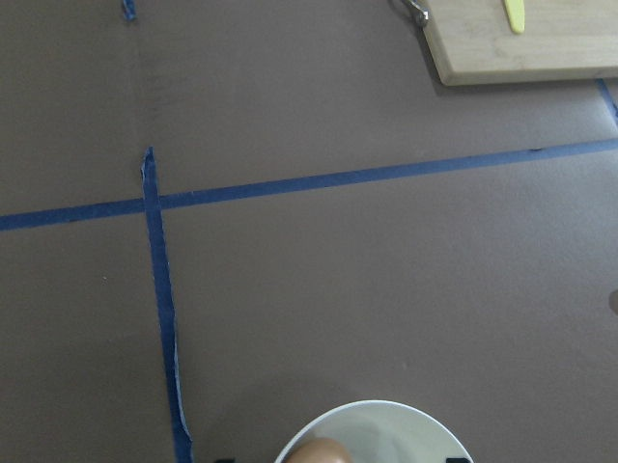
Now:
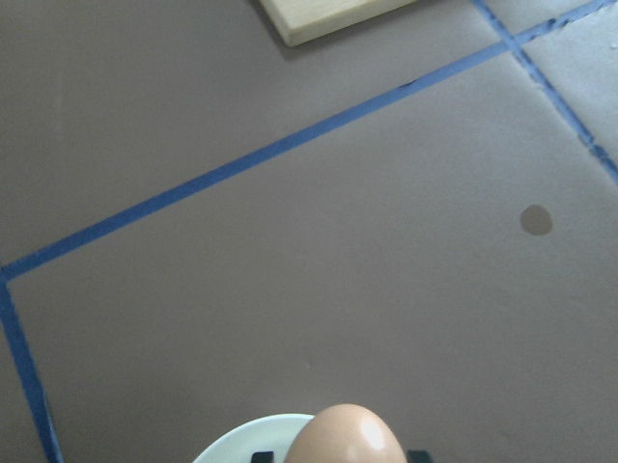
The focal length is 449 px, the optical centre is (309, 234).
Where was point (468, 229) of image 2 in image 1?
[563, 291]
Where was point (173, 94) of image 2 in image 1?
[337, 94]
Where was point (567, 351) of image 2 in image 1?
out of view
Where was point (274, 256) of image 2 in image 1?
[394, 261]
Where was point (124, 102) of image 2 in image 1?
[294, 88]
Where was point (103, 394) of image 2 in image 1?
[224, 335]
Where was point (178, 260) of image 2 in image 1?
[311, 239]
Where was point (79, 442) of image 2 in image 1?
[194, 370]
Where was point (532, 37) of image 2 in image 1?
out of view
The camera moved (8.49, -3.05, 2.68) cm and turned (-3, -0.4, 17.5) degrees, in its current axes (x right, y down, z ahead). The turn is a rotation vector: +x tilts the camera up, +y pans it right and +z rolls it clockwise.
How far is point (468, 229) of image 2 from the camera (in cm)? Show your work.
In image 1: (563, 291)
Lens distortion: small
Corrected for the turn = (563, 291) rotated by (3, 0.4, -17.5) degrees = (569, 188)
Parallax in x = 569 - 468 = 101 px
Pixels from centre = 569 - 309 = 260 px
Depth = (focal length * move right - pixels from centre * move ahead) / parallax = (449 * 8.49 - 260 * 2.68) / 101 = (3812.01 - 696.8) / 101 = 3115.21 / 101 = 30.8 cm
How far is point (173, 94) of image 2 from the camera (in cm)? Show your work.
In image 1: (337, 94)
Lens distortion: small
Corrected for the turn = (337, 94) rotated by (3, 0.4, -17.5) degrees = (293, 66)
Parallax in x = 293 - 173 = 120 px
Pixels from centre = 293 - 309 = -16 px
Depth = (focal length * move right - pixels from centre * move ahead) / parallax = (449 * 8.49 - (-16) * 2.68) / 120 = (3812.01 - (-42.88)) / 120 = 3854.89 / 120 = 32.1 cm
